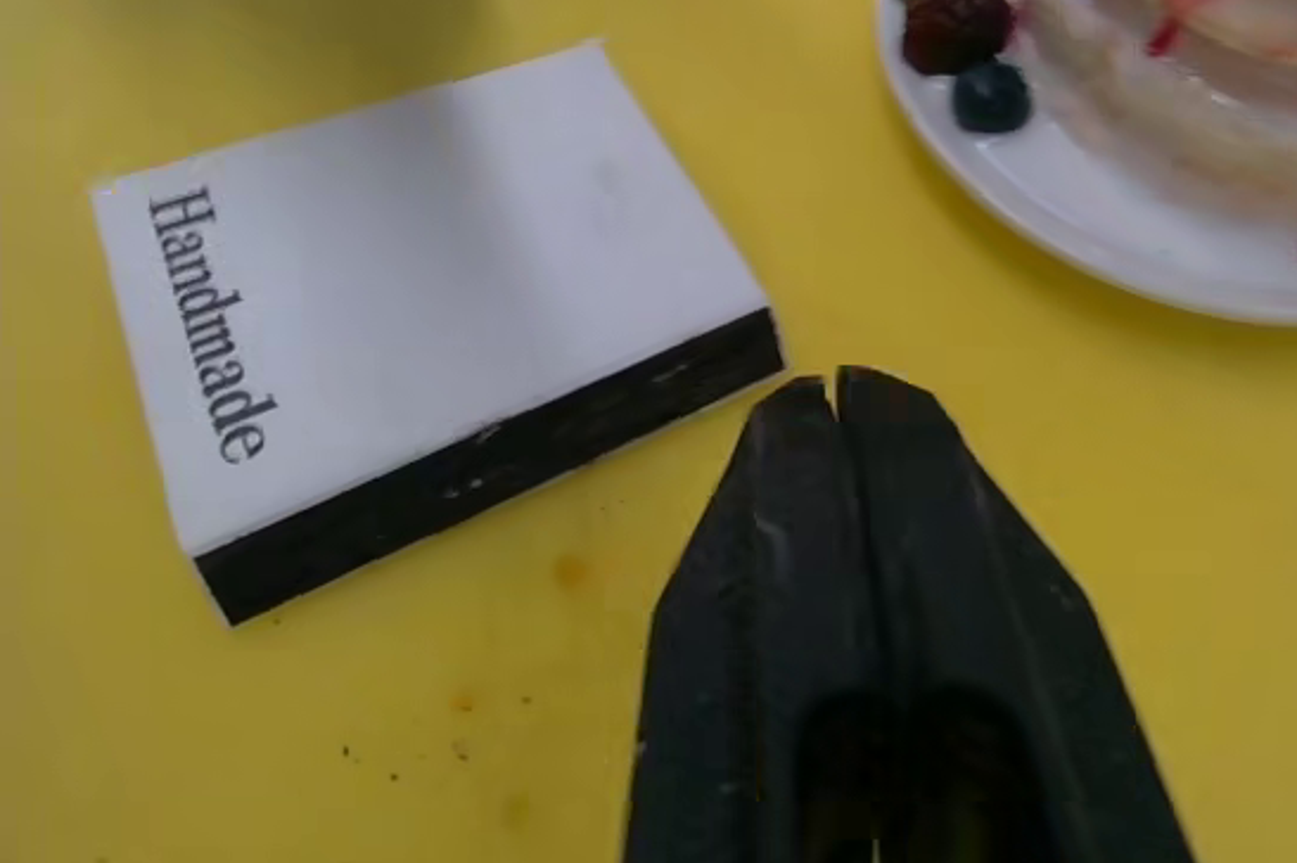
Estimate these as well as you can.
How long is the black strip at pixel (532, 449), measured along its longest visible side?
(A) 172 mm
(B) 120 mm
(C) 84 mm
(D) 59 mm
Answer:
(C) 84 mm
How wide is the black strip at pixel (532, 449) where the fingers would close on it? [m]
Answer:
0.010 m
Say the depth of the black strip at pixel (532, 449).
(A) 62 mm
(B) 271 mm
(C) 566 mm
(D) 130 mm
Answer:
(D) 130 mm
